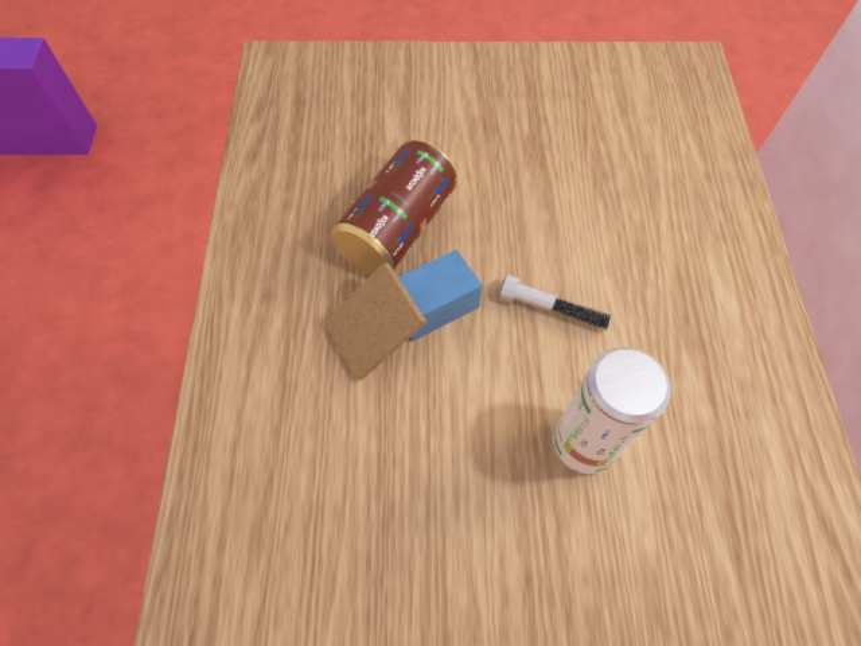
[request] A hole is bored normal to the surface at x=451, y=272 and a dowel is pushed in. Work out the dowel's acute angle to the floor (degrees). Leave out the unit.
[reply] 90
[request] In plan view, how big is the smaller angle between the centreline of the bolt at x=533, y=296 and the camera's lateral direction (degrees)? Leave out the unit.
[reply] 22
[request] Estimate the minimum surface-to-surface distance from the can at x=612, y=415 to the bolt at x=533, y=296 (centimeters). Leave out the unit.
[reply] 7.7
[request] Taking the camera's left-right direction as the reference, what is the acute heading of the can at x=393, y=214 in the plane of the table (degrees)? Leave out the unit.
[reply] 59
